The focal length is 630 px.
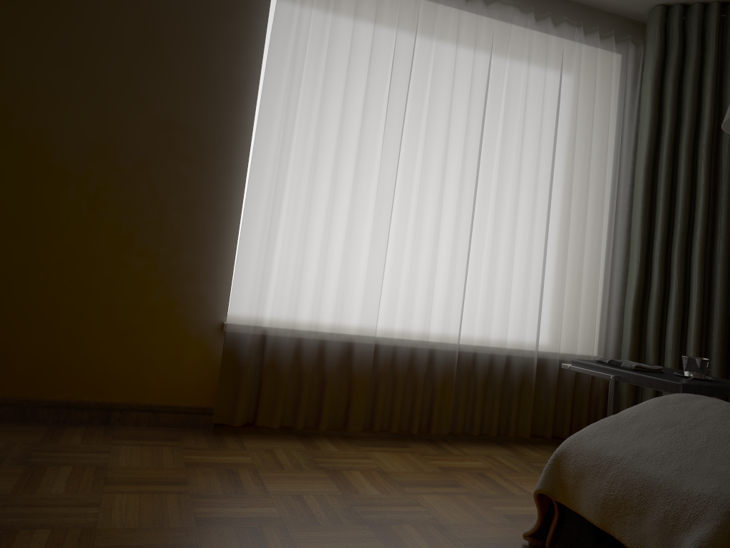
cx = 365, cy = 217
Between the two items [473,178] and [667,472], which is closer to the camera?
[667,472]

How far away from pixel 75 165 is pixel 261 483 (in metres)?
1.54

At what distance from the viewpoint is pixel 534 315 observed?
3.32 metres

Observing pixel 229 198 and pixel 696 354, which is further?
pixel 696 354

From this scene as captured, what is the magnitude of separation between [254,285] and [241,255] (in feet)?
0.49

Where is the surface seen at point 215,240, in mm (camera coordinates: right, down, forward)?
(-687, 108, 2897)

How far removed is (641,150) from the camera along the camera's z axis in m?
3.53

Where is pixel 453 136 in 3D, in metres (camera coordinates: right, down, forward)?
(0.45, -0.42, 3.25)

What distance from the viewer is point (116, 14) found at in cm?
281

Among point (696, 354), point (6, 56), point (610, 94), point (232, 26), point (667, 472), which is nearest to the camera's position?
point (667, 472)

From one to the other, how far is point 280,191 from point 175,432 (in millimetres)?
1149

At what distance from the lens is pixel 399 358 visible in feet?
10.0

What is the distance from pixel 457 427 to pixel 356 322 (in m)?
0.76

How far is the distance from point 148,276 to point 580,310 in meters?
2.25

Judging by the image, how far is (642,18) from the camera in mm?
3747

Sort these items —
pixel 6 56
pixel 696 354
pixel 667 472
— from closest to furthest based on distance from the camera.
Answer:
pixel 667 472
pixel 6 56
pixel 696 354

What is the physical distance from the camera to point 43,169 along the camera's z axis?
2677mm

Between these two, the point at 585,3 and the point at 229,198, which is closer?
the point at 229,198

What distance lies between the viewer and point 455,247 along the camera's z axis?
3170 mm

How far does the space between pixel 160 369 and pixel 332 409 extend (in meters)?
0.80

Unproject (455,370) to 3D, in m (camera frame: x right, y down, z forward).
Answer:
(0.45, 0.77, 3.15)

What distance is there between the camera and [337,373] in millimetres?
2963

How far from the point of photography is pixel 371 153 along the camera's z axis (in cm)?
309
